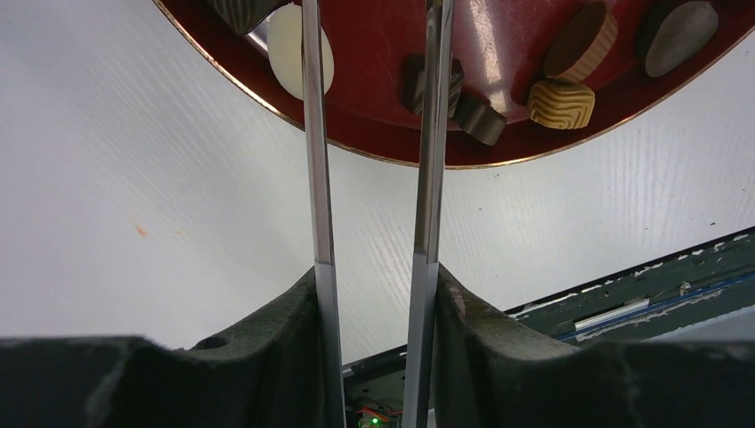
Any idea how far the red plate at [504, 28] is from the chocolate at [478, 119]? About 0.045 metres
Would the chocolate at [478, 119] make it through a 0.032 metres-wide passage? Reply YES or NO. YES
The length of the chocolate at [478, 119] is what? About 0.025 metres
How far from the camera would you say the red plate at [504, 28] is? About 0.185 metres
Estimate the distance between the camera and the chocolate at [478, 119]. About 0.191 metres
